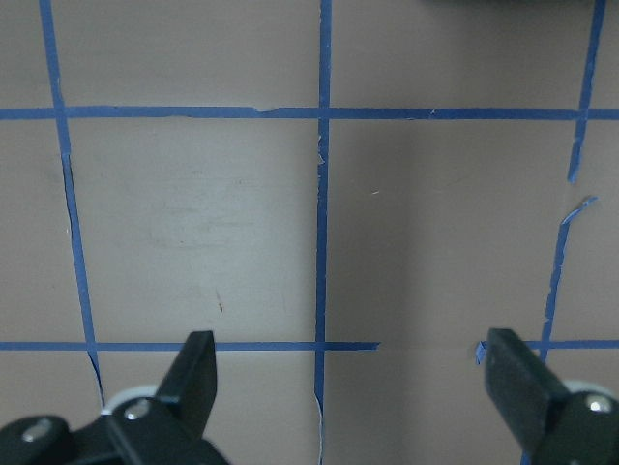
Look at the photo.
What's the distance to the spot at pixel 298,383 from the camera position? Reply in plain English. -> I'd say 49 cm.
What's the distance between the spot at pixel 486,195 and the spot at pixel 411,186? Reply in plain English. -> roughly 7 cm
How far into the scene is the spot at pixel 272,174, counting from the camera? Reply in plain English. -> Close to 43 cm.
Length of the straight line joining the spot at pixel 272,174 and the spot at pixel 225,418? Reply in plain English. -> Estimated: 27 cm.
Ranking the spot at pixel 486,195 and the spot at pixel 451,413 by distance from the camera, which comes out farther? Reply in plain English. -> That would be the spot at pixel 451,413.
